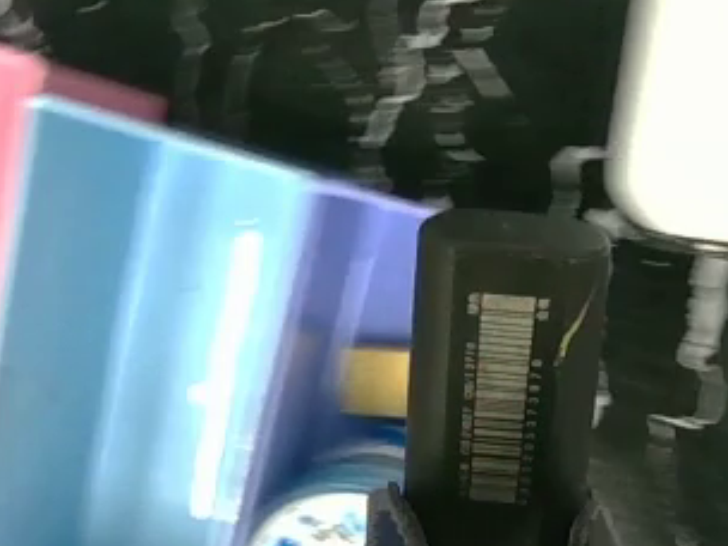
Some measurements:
**Question:** Can you see whether the spot at x=674, y=211 or the spot at x=51, y=13 is farther from the camera? Answer in a sentence.
**Answer:** The spot at x=51, y=13 is farther.

**Question:** Need the closer of the spot at x=499, y=456 and the spot at x=458, y=202 to the camera. Answer in a sentence.
**Answer:** The closer one is the spot at x=499, y=456.

**Question:** Which object has the greater depth, the spot at x=58, y=161 or the spot at x=185, y=518? Tell me briefly.
**Answer:** Looks like the spot at x=185, y=518.

**Question:** Camera distance of the spot at x=192, y=216? I need it in m. Tell me briefly.
**Answer:** Estimated at 0.324 m.

